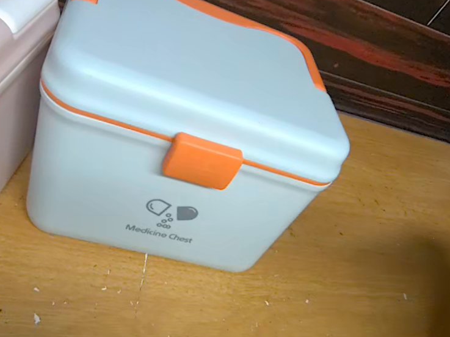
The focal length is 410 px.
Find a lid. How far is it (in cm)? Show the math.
Location: (159, 63)
Edge pixels: (56, 34), (347, 154)
Size in the image = √((347 - 56)² + (154 - 34)²) = 315 px
Real size ≈ 20.2 cm
Distance from the camera = focal length × real size / size in the image = 410 × 20.2 / 315 = 26.3 cm
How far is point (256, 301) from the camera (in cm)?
37.0
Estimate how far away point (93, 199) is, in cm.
30.0
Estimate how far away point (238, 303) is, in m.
0.362
